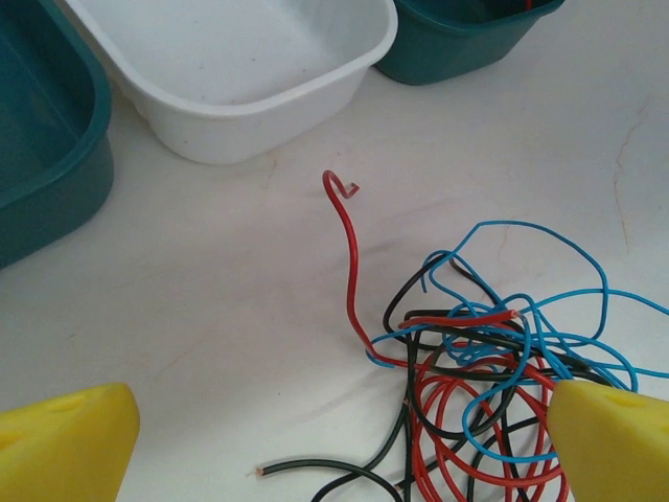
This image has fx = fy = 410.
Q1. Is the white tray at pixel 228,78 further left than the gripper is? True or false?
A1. True

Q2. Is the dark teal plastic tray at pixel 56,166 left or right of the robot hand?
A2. Left

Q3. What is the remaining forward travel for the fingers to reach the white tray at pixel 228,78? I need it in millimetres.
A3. 223 mm

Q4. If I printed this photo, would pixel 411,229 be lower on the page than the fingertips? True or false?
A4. False

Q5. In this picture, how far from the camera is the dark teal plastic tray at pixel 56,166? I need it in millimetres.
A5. 158 mm

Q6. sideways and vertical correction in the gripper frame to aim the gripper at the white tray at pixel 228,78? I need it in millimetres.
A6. 74 mm to the left, 57 mm up

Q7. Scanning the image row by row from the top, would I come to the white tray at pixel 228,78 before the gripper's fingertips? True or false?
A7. True

